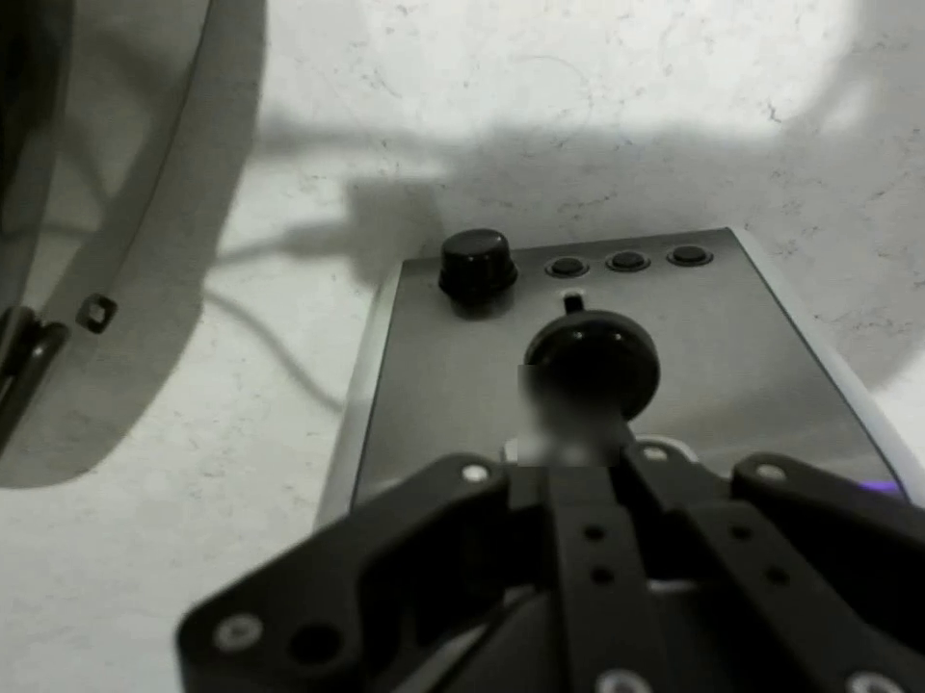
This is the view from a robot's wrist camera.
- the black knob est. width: 27 millimetres.
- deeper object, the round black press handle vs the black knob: The black knob.
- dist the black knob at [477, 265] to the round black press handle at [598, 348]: 92 millimetres.
